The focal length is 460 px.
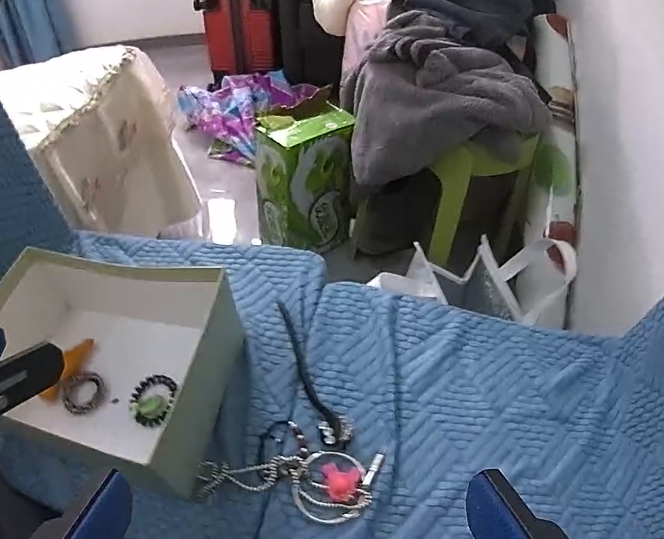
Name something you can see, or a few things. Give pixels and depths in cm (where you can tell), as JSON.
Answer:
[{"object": "patterned ring", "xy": [82, 391]}, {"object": "white bag", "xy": [490, 291], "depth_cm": 72.5}, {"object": "pink pendant", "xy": [336, 479], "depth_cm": 35.4}, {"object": "open pale green box", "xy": [194, 445], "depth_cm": 34.3}]

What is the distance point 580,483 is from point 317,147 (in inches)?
27.91

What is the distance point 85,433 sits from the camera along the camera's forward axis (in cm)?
37.8

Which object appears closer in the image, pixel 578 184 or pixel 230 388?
pixel 230 388

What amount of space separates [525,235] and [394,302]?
0.44m

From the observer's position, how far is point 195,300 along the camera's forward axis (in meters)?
0.42

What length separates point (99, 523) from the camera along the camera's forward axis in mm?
80

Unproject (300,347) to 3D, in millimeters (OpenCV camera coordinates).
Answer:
(-31, 77, 447)

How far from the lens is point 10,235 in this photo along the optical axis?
0.44 meters

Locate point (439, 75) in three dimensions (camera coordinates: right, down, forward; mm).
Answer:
(169, -306, 651)

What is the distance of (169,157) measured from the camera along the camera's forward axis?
874mm

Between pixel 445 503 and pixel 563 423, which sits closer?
pixel 445 503

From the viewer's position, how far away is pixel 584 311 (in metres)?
0.71

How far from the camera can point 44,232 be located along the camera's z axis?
19.80 inches

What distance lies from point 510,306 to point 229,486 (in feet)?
1.66

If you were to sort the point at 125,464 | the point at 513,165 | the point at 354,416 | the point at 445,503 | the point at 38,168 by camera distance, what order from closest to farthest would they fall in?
the point at 125,464 → the point at 445,503 → the point at 354,416 → the point at 38,168 → the point at 513,165

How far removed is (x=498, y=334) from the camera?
1.586ft

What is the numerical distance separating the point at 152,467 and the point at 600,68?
35.87 inches
